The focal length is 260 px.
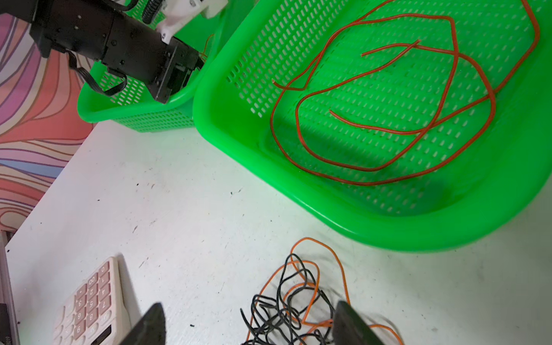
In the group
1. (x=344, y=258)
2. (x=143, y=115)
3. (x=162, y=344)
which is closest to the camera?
(x=162, y=344)

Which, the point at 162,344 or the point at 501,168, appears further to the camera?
the point at 501,168

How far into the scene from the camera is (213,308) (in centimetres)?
26.3

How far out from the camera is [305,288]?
239 mm

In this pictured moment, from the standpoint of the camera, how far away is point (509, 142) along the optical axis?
0.153 metres

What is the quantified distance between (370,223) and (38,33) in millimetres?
319

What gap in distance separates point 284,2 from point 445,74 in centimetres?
18.4

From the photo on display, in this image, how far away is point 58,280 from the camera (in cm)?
37.2

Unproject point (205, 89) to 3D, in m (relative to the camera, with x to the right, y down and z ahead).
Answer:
(-0.077, -0.083, 0.266)

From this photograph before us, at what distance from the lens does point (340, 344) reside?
0.096m

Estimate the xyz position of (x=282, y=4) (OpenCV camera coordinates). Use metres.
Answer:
(0.005, -0.181, 0.295)

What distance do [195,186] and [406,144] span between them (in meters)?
0.254

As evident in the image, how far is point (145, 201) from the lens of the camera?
14.66 inches

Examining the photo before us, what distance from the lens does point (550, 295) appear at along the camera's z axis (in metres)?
0.187

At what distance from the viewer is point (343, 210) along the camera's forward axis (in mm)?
157

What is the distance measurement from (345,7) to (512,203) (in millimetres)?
320

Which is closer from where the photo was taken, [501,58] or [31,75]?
[501,58]
